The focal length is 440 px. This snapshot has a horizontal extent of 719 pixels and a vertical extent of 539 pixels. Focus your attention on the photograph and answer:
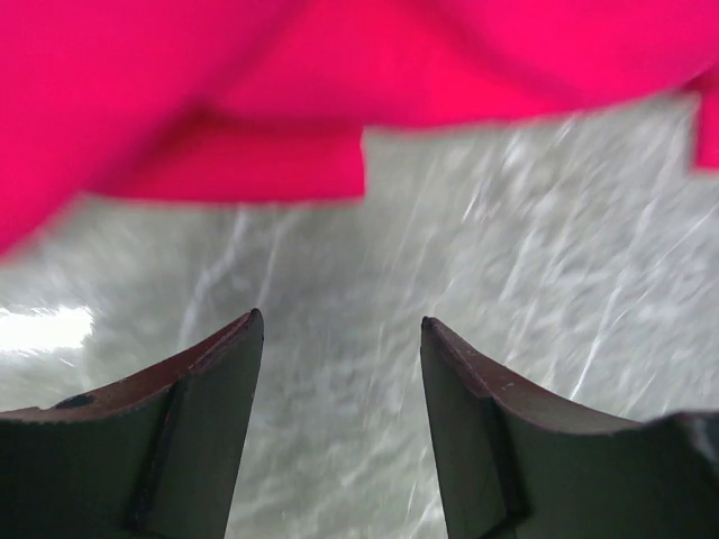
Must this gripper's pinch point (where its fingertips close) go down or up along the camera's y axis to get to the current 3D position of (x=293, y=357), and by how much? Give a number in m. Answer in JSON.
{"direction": "down", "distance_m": 0.027}

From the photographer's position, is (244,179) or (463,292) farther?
(463,292)

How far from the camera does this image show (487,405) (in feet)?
0.253

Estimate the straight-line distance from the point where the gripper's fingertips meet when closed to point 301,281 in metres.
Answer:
0.082

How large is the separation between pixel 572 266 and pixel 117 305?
283 mm

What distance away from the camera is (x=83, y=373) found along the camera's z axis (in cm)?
19.2

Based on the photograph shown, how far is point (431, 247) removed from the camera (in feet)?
0.842

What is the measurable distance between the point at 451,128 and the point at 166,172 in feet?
0.497

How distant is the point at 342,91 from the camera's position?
0.186 m

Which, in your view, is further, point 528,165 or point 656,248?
point 656,248

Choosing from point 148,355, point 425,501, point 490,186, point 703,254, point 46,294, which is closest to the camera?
point 46,294

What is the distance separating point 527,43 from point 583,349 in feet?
0.738

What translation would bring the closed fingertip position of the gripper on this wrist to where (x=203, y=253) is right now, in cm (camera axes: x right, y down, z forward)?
(-6.6, -2.7, 5.5)

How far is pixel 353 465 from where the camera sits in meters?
0.261

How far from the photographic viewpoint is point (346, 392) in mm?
250

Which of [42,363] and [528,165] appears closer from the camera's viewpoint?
[42,363]

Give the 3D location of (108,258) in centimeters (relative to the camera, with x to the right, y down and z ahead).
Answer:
(-10.8, -0.6, 18.9)

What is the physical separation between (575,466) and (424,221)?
0.209m

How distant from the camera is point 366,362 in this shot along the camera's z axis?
0.827ft

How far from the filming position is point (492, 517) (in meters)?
0.072

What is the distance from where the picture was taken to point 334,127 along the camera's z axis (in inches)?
8.20

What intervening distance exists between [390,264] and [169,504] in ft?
0.597

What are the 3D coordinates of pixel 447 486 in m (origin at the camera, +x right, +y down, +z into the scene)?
(0.022, 0.052, 0.107)

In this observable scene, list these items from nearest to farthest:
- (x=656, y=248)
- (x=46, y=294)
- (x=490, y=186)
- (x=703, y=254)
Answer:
(x=46, y=294), (x=490, y=186), (x=656, y=248), (x=703, y=254)

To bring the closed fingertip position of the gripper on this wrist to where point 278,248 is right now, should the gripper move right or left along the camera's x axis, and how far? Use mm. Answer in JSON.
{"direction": "left", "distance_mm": 34}

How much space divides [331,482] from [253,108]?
0.208 meters

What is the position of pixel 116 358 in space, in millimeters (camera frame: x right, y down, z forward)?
(-109, 39, 197)
